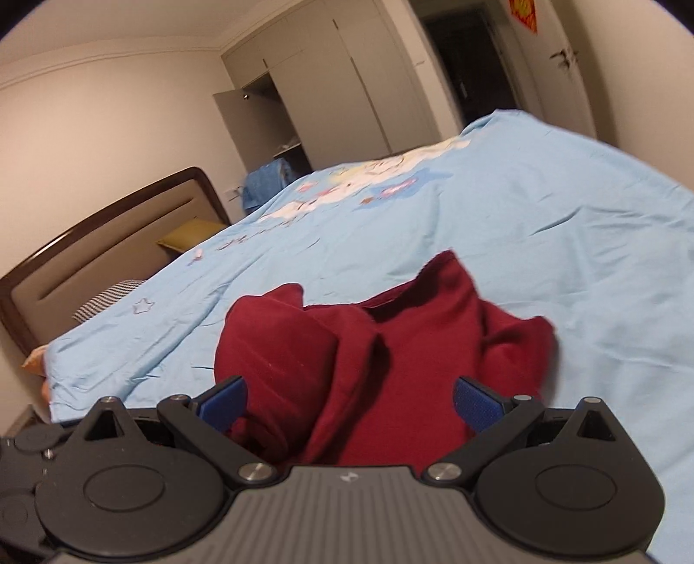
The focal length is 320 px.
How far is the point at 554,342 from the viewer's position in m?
0.209

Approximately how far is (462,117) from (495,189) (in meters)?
2.590

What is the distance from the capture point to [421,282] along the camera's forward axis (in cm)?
29.1

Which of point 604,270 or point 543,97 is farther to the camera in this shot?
point 543,97

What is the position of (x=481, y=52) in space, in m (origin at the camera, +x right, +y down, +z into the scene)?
(1.640, -3.148, 2.889)

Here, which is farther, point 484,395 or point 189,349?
point 189,349

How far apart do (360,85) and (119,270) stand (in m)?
2.450

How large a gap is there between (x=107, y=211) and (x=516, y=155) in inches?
85.00

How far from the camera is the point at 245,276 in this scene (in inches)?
27.39

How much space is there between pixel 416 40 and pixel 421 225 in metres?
2.635

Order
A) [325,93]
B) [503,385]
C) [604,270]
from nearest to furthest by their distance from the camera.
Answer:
[503,385] < [604,270] < [325,93]

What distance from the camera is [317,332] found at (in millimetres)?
238

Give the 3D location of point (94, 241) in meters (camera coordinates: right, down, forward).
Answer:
(-1.541, -0.364, 1.450)

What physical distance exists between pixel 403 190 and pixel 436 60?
233.1 centimetres

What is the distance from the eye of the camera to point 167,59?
201.4cm

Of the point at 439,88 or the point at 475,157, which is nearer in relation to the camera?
the point at 475,157

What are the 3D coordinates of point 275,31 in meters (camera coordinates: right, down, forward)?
(-0.744, -2.662, 2.246)

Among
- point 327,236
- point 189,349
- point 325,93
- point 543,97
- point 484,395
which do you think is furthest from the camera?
point 325,93

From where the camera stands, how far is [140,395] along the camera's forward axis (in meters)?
0.402

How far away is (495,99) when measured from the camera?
3.186 m

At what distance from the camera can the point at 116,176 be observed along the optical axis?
174.9cm

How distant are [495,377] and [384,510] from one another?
16.1 cm

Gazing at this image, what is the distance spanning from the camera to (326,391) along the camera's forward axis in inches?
8.49
